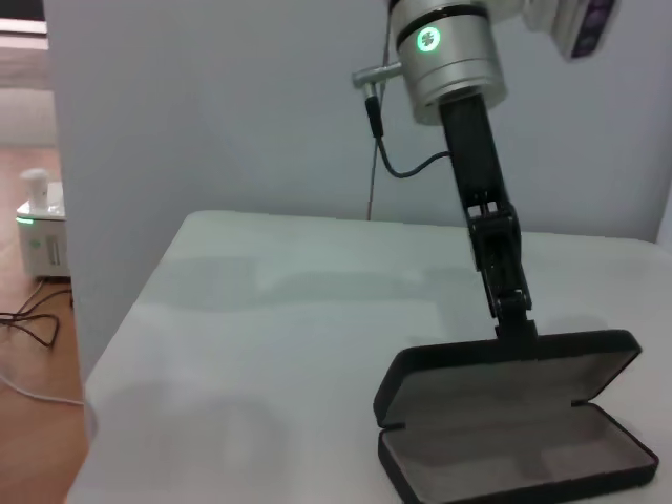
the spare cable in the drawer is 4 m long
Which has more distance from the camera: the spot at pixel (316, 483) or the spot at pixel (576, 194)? The spot at pixel (576, 194)
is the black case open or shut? it's open.
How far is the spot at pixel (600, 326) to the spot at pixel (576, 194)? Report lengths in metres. Approximately 0.254m
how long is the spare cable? the spare cable is 4 m long.
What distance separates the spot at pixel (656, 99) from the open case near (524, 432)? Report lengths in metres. Approximately 0.489m
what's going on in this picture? a robot arm with a black gripper is touching the lid of a black case with a grey lining on a white table.
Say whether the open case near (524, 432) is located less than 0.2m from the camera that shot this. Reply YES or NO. NO
